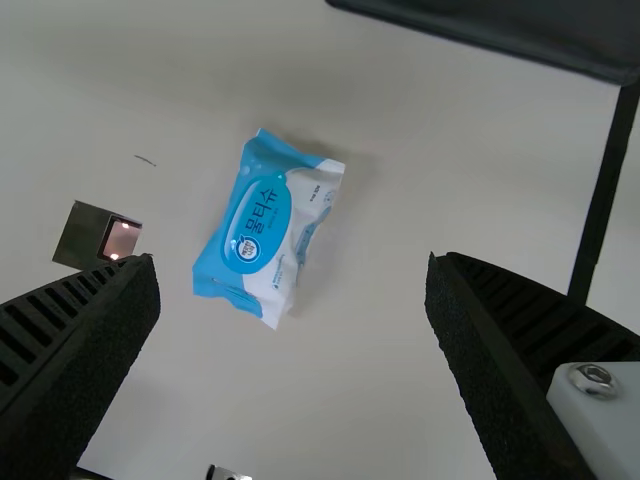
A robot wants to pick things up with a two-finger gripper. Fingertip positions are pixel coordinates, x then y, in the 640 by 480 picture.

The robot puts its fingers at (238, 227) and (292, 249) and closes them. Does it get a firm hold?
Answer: No

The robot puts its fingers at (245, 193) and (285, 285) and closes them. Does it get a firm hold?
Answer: No

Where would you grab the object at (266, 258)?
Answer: [[222, 208], [319, 250]]

